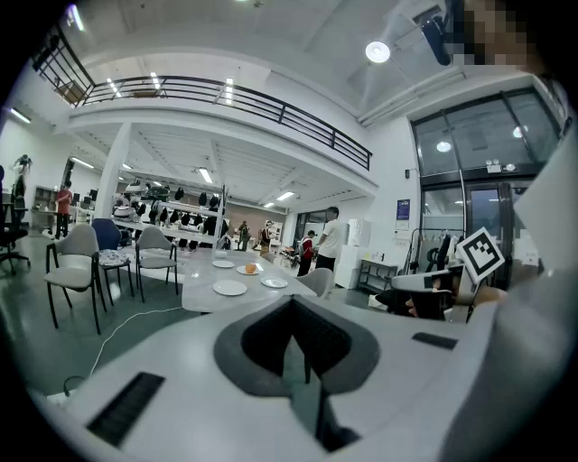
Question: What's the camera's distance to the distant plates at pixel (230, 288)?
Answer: 57.9 centimetres

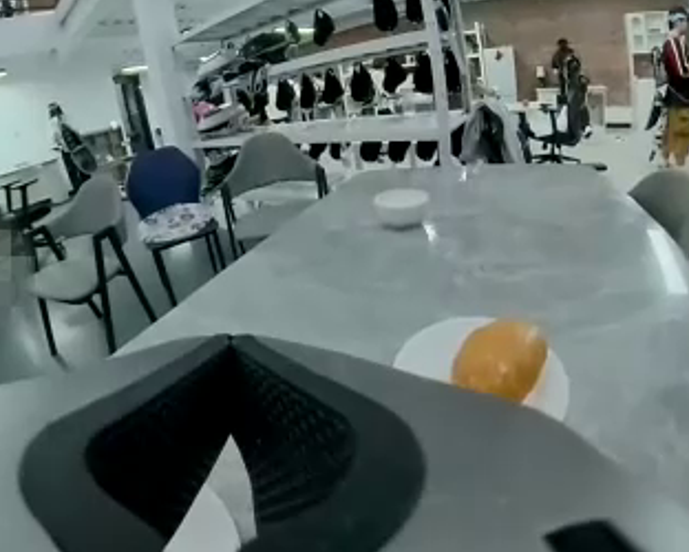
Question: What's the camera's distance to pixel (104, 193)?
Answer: 122.6 centimetres

